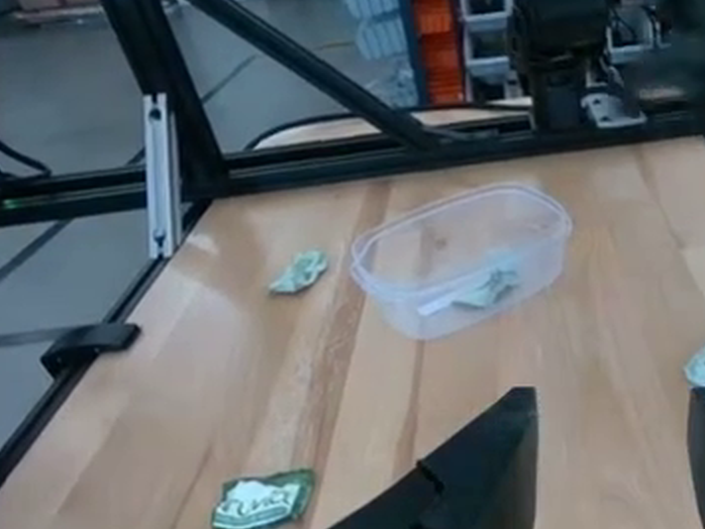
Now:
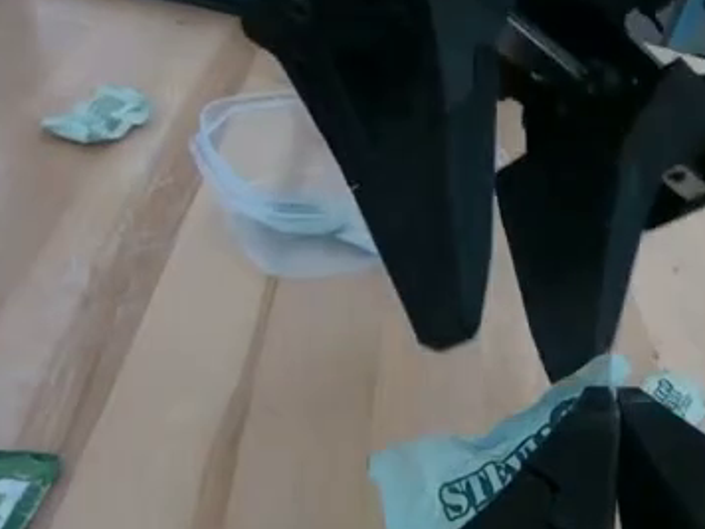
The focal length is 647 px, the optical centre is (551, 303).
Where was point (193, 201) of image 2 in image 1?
[363, 307]
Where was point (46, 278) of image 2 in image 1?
[288, 376]
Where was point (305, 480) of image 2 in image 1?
hidden
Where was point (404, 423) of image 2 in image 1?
hidden
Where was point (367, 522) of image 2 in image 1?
hidden
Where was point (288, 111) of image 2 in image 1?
[414, 230]
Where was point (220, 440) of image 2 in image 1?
[402, 445]
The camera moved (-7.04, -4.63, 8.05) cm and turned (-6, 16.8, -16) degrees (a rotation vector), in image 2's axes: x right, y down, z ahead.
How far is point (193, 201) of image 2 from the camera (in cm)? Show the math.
Match in image 1: (363, 307)
Lens distortion: small
Without the rotation = (363, 307) rotated by (6, -16.8, 16) degrees = (148, 146)
Parallax in y = 146 - 201 = -55 px
Pixels from centre = 146 - 303 = -157 px
Depth = (focal length * move down - pixels from centre * move ahead) / parallax = (647 * (-4.63) - (-157) * 8.05) / (-55) = (-2995.61 - (-1263.85)) / (-55) = -1731.76 / (-55) = 31.5 cm
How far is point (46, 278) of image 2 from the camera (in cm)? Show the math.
Match in image 1: (288, 376)
Lens distortion: small
Without the rotation = (288, 376) rotated by (6, -16.8, 16) degrees = (29, 196)
Parallax in y = 196 - 278 = -82 px
Pixels from centre = 196 - 303 = -107 px
Depth = (focal length * move down - pixels from centre * move ahead) / parallax = (647 * (-4.63) - (-107) * 8.05) / (-82) = (-2995.61 - (-861.35)) / (-82) = -2134.26 / (-82) = 26.0 cm
